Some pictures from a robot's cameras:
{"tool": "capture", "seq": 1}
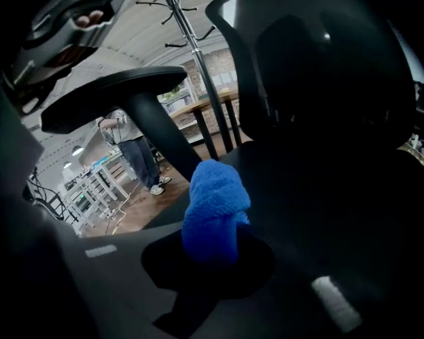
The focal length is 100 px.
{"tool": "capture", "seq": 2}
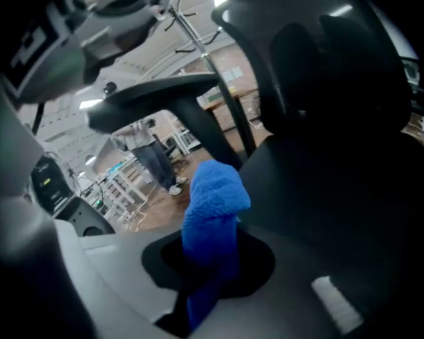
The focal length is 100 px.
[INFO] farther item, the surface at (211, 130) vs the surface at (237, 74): the surface at (237, 74)
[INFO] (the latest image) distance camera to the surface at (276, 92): 20.8 cm
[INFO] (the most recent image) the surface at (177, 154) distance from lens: 270.4 cm
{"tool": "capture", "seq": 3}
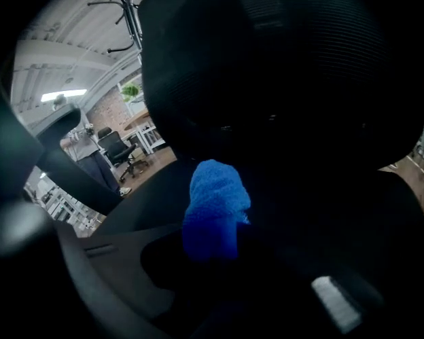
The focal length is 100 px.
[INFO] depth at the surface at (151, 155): 223.9 cm
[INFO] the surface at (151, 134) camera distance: 252.8 cm
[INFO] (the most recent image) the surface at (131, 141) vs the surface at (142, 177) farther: the surface at (131, 141)
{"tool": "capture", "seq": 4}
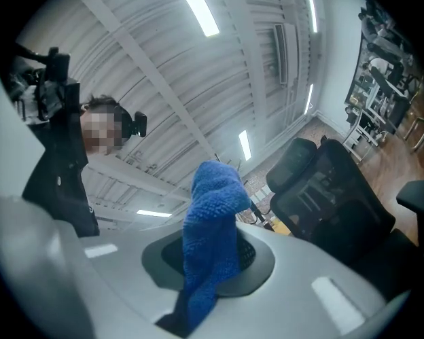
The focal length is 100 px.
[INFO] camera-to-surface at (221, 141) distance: 260.3 cm
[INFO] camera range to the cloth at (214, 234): 7.0 cm
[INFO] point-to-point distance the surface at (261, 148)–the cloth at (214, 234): 356.4 cm
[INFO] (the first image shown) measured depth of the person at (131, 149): 98.9 cm
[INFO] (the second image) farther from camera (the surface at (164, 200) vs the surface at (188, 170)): the surface at (188, 170)
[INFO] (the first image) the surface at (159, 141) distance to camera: 15.6 cm
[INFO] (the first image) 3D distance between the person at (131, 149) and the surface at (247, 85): 127.7 cm
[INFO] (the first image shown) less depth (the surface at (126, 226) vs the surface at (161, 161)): the surface at (126, 226)
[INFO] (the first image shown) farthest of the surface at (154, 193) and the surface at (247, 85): the surface at (154, 193)
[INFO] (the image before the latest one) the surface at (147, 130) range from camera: 228.4 cm
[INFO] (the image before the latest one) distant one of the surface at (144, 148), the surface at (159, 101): the surface at (144, 148)
